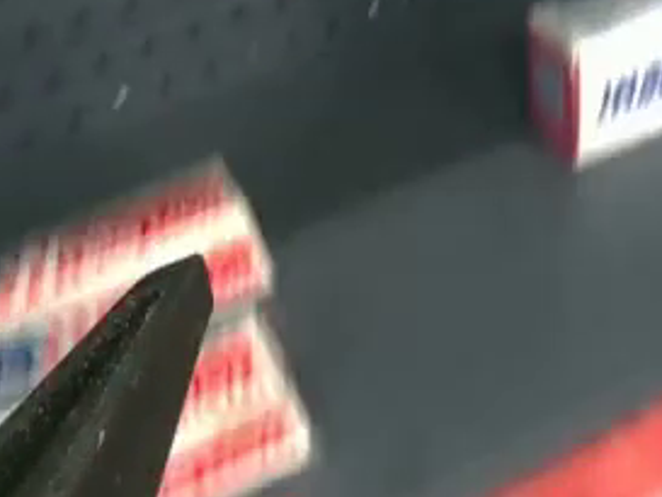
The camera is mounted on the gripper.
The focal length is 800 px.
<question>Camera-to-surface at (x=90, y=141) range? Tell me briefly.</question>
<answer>0.439 meters from the camera.</answer>
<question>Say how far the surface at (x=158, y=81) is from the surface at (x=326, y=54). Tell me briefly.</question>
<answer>roughly 0.090 meters</answer>
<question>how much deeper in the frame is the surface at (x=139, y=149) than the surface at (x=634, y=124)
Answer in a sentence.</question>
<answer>It's 0.073 meters deeper.</answer>
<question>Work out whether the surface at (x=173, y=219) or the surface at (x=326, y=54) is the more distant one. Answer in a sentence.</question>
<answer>The surface at (x=326, y=54) lies farther out.</answer>
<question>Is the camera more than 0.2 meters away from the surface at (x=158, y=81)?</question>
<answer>Yes.</answer>
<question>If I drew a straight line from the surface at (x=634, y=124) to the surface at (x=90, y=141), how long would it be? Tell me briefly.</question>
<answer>roughly 0.273 meters</answer>
